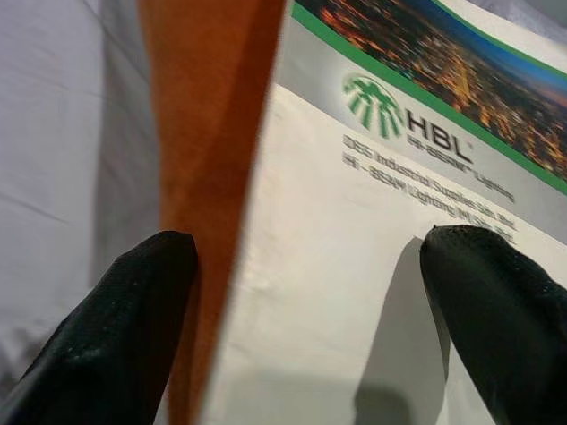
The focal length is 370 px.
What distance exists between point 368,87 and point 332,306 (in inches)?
3.06

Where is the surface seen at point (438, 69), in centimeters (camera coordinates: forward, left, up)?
(15.4, -6.7, 6.2)

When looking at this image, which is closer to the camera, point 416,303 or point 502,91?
point 416,303

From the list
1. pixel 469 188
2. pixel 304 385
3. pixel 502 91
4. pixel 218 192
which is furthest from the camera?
pixel 502 91

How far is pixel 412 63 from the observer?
14.6cm

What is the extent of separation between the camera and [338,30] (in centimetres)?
12.9

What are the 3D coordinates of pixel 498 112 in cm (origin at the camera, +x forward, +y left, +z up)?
(16.2, -9.8, 4.6)

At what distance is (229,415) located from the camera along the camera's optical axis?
0.075 m

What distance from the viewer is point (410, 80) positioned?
141 millimetres

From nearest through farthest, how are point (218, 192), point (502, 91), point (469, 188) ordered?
1. point (218, 192)
2. point (469, 188)
3. point (502, 91)

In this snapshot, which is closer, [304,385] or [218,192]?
[304,385]

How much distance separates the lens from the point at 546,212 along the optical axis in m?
0.143

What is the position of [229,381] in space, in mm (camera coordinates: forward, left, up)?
(77, 12, -36)

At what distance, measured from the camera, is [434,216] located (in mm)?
114

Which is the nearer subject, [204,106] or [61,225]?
[204,106]

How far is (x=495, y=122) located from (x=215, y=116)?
0.408 feet

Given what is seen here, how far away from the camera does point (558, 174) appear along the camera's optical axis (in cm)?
16.1

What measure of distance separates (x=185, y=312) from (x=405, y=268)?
0.200 ft

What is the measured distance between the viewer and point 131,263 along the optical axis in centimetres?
7.6

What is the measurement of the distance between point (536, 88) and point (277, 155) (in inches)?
6.84

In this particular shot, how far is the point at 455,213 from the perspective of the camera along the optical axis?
11.8 centimetres

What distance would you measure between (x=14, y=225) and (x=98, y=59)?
4.48 inches

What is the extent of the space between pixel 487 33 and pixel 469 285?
0.177 m
